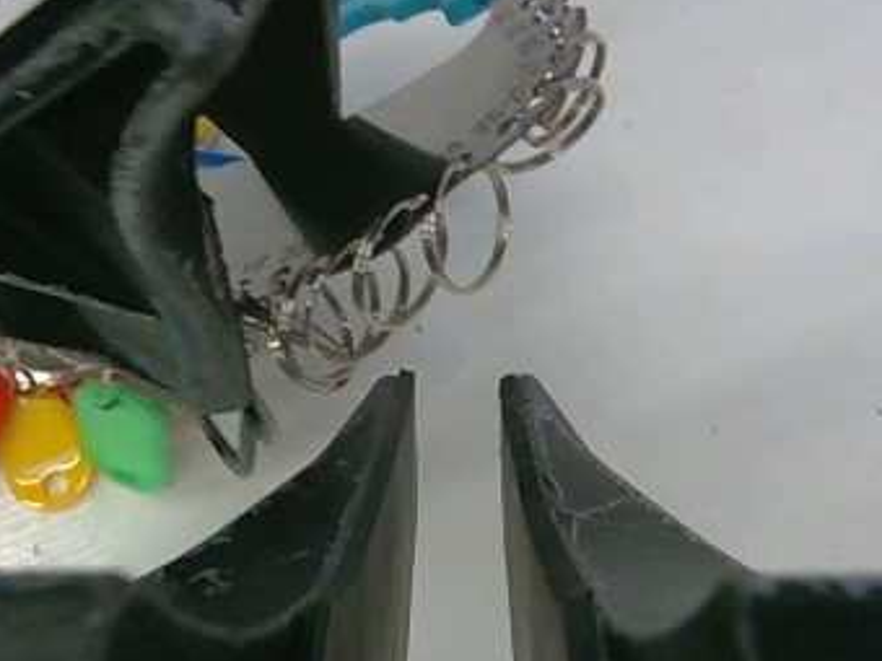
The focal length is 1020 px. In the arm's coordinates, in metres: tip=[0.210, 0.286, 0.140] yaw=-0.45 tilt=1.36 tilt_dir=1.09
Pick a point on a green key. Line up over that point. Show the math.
Green key: pixel (123, 423)
Spot straight below the gripper: (387, 565)
Gap right in the image ≈ -0.069 m
Gap up in the image ≈ 0.031 m
Image right, in the arm's axes = (cos(yaw), sin(yaw)) = (cos(-0.45), sin(-0.45)) = (0.900, -0.435)
Image up, in the arm's axes = (-sin(yaw), cos(yaw)) = (0.435, 0.900)
Move = gap right · image right + gap up · image up = -0.069 · (0.900, -0.435) + 0.031 · (0.435, 0.900) = (-0.049, 0.058) m
New position = tip + move = (0.210, 0.286) + (-0.049, 0.058) = (0.161, 0.344) m
Length of the move = √((-0.049)² + 0.058²) = 0.076 m
Lined up before moving (within 0.02 m)? 0.076 ≥ 0.02, so no
